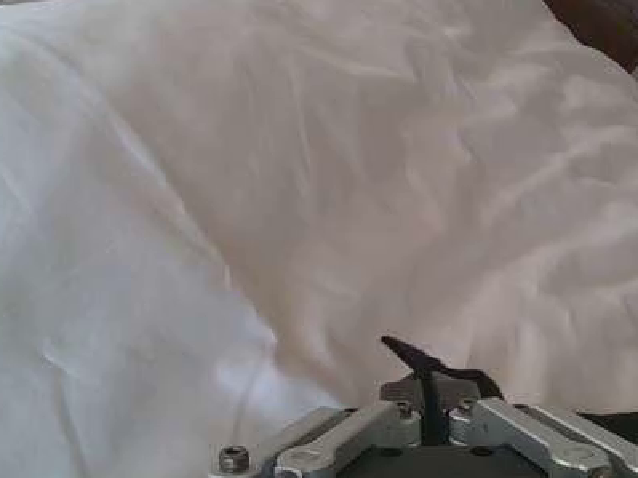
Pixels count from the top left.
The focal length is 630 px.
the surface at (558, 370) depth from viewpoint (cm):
31.3
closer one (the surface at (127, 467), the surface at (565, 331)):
surface at (127, 467)
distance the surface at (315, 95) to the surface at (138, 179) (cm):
14.5
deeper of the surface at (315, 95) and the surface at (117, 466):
surface at (315, 95)
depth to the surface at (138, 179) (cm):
21.6
